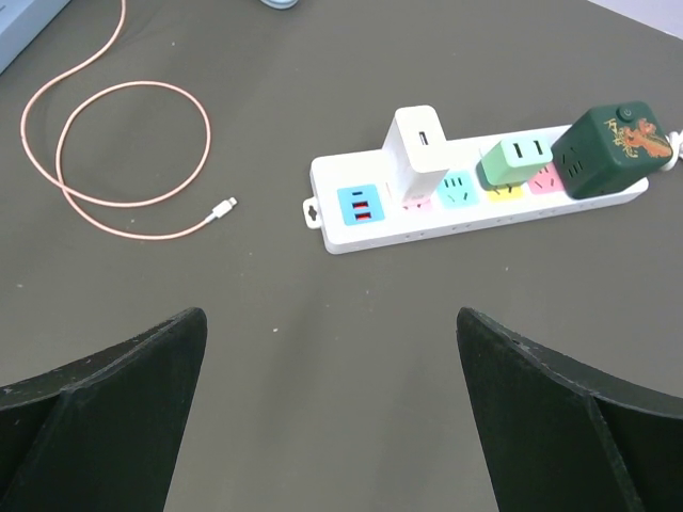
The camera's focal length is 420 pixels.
Prompt: If the camera were level and pointing due south, would the white power strip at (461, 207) be toward the west or east?
Response: west

Prompt: After a horizontal flip of this frame, like a selfie preview, where would the white power strip appear: right or left?
Response: left

